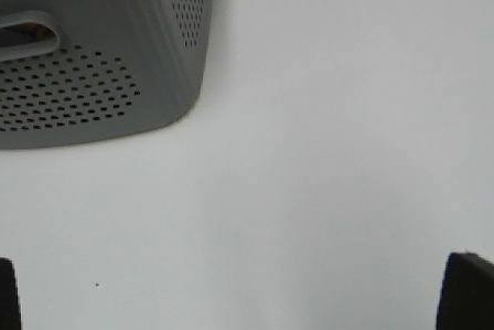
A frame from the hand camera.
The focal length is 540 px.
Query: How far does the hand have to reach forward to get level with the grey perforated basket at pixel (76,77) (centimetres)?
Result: 28.7 cm
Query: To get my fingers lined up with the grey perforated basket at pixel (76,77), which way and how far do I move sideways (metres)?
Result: Left by 0.105 m
